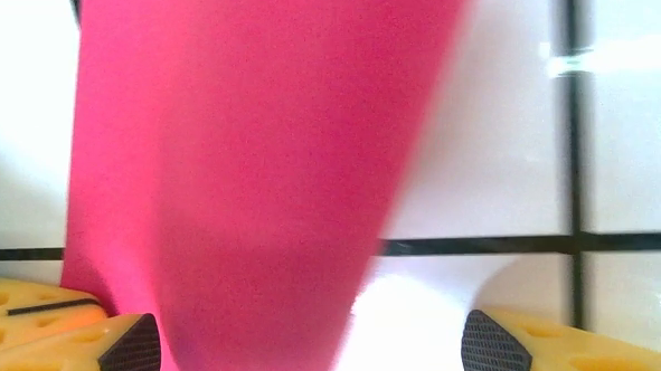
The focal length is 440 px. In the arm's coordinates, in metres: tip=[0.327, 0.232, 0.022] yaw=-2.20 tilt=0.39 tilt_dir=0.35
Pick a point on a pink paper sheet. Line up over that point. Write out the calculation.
Pink paper sheet: at (262, 59)
Spot straight below the gripper: (328, 303)
Gap right in the image ≈ -0.013 m
Gap up in the image ≈ 0.056 m
Image right, in the arm's axes = (cos(yaw), sin(yaw)) = (cos(-2.20), sin(-2.20)) = (-0.589, -0.808)
Image up, in the arm's axes = (-sin(yaw), cos(yaw)) = (0.808, -0.589)
Move = gap right · image right + gap up · image up = -0.013 · (-0.589, -0.808) + 0.056 · (0.808, -0.589) = (0.053, -0.022) m
New position = tip + move = (0.327, 0.232) + (0.053, -0.022) = (0.380, 0.210) m
Distance to move = √(0.053² + (-0.022)²) = 0.057 m
Already lined up (within 0.02 m)? 0.057 ≥ 0.02, so no
